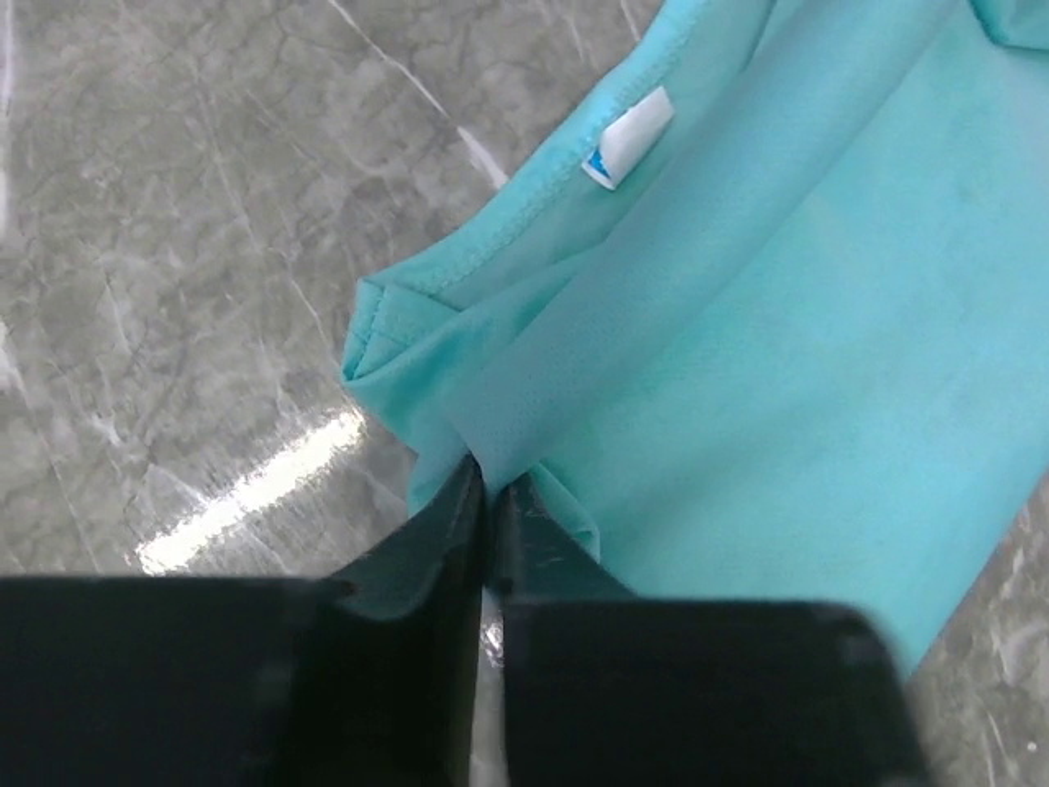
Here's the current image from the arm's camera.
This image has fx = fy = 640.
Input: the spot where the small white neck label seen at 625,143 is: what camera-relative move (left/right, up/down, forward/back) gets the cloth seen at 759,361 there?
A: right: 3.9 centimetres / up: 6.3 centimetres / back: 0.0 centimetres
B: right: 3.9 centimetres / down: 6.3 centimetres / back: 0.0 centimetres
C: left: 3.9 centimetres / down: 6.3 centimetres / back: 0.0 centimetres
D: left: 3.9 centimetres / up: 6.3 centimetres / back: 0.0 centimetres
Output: D
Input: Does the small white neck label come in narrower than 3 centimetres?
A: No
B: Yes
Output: B
